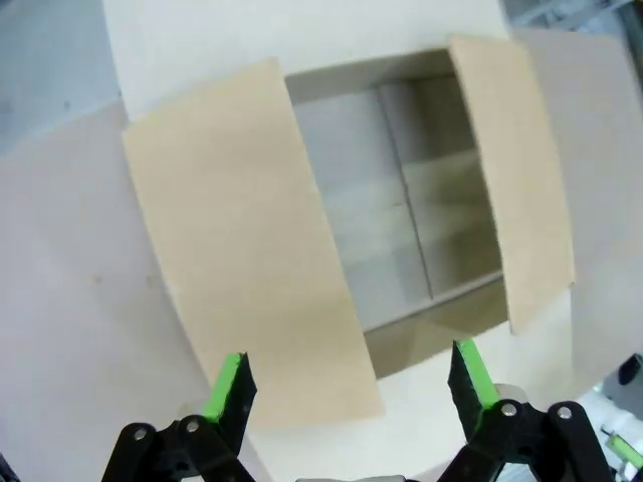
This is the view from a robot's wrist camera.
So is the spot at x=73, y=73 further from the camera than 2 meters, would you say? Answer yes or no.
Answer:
No.
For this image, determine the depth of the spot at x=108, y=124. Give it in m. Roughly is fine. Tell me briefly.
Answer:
Roughly 0.31 meters from the viewpoint.
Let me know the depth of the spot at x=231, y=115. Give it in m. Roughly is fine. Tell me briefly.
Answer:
I'd estimate 0.21 meters.
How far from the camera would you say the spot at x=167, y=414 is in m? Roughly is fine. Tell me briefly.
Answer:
Its depth is about 0.35 meters.
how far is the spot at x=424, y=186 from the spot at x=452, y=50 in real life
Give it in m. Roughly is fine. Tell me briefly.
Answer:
My estimate is 0.17 meters.
